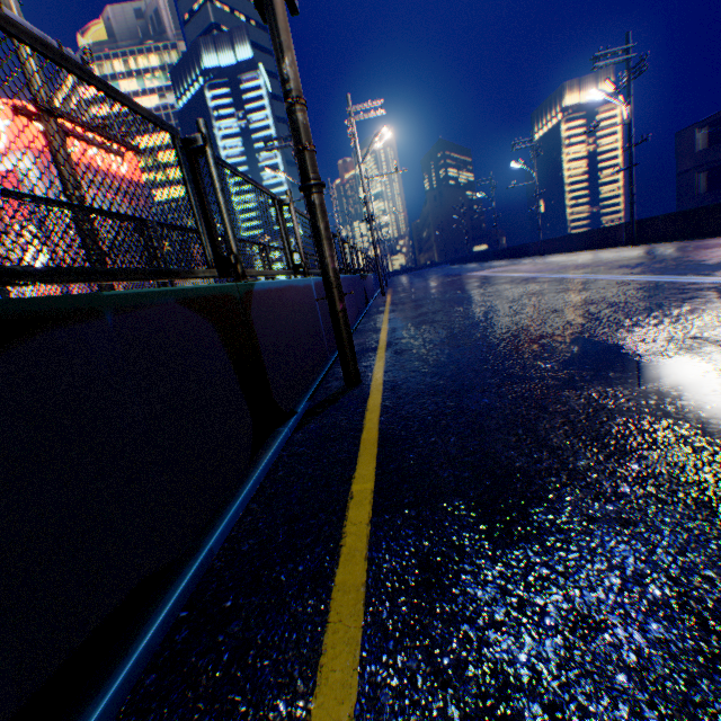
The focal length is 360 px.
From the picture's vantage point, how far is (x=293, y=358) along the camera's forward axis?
13.2 feet

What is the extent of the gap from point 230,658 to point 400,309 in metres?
10.8

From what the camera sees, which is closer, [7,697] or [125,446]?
[7,697]

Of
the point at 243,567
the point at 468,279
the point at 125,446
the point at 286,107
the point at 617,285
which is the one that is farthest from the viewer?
the point at 468,279

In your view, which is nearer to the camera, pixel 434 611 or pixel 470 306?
pixel 434 611

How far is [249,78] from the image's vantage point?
77.2 metres

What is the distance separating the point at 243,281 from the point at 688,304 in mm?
5740

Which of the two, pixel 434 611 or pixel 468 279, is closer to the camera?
pixel 434 611

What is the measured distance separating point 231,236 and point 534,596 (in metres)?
3.12

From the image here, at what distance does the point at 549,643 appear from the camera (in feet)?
3.67

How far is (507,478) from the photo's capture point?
1970 millimetres

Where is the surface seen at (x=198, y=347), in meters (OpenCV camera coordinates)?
(-0.99, -0.08, 2.22)

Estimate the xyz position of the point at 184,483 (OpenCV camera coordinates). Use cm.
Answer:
(-92, 64, 188)

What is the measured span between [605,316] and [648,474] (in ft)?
13.8

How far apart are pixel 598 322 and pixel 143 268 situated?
5.29m

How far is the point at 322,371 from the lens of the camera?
498cm

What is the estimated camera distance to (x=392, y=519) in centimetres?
182

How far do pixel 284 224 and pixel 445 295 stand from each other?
8.68 meters

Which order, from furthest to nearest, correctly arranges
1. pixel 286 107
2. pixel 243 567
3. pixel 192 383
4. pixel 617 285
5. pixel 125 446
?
pixel 617 285
pixel 286 107
pixel 192 383
pixel 243 567
pixel 125 446

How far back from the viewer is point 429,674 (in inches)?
43.4

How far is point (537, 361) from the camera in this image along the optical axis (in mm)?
3816

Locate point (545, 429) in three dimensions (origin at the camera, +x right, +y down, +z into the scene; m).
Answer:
(1.23, 0.46, 2.39)

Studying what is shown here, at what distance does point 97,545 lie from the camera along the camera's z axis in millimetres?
1341
